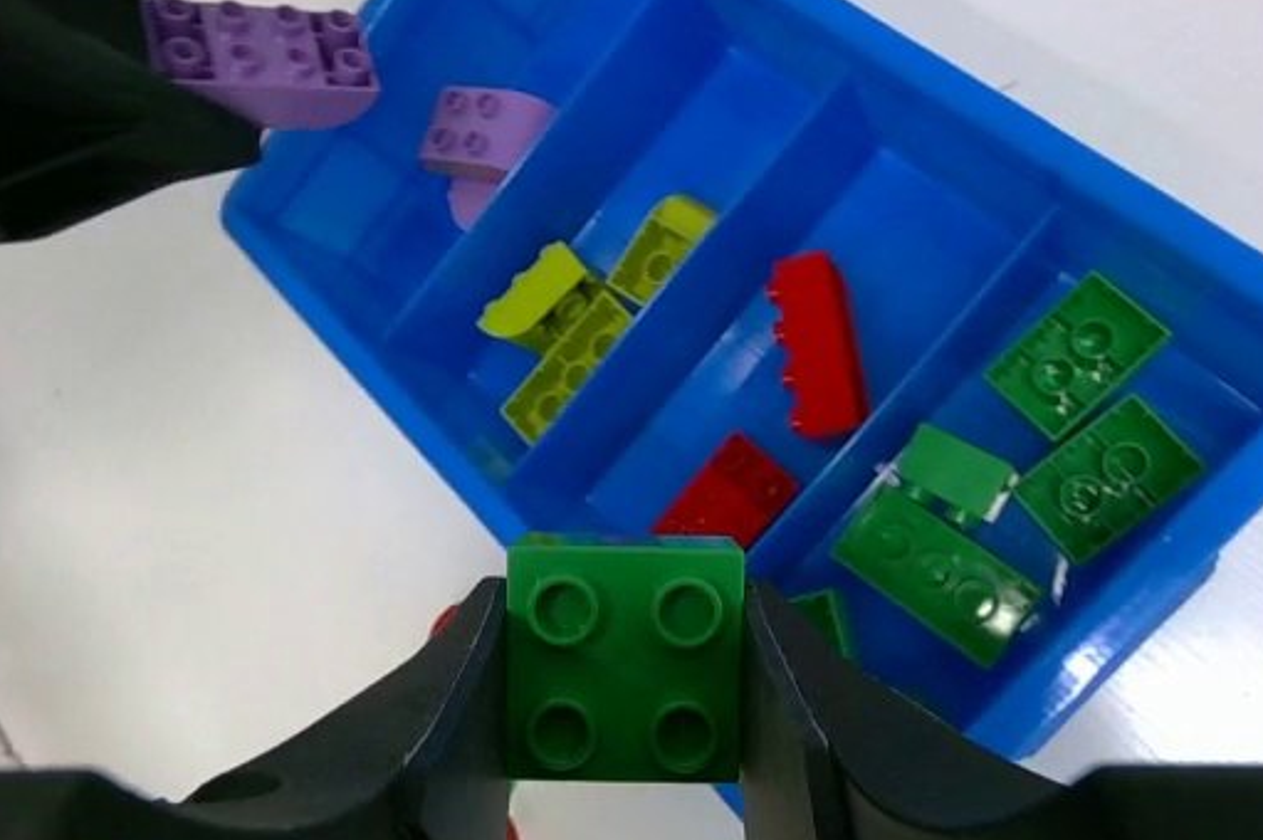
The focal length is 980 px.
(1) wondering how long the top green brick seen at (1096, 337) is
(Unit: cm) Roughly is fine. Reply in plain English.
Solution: The maximum extent of the top green brick seen at (1096, 337) is roughly 5cm.
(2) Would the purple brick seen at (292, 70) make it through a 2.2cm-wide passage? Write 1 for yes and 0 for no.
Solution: 0
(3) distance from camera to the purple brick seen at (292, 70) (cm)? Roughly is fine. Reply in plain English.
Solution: The distance from the camera to the purple brick seen at (292, 70) comes out to 29cm.
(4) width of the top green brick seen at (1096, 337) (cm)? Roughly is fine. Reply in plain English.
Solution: The real-world width of the top green brick seen at (1096, 337) is close to 3cm.
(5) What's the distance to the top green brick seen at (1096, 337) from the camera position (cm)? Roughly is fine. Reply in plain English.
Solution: The top green brick seen at (1096, 337) is at a depth of 30cm.
